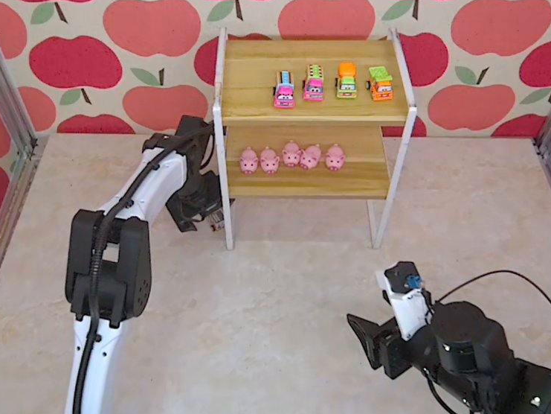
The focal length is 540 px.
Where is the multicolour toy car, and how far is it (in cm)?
(380, 83), 81.2 cm
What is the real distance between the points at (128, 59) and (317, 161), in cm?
44.9
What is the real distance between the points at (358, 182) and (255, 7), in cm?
39.3
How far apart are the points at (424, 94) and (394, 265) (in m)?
0.62
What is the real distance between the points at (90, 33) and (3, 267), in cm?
48.1
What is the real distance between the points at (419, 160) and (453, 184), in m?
0.09
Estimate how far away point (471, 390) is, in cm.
59.2
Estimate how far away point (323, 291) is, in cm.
99.8
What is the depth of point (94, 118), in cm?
122.5
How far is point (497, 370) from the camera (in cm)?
57.0
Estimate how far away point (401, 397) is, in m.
0.87
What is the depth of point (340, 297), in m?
0.99
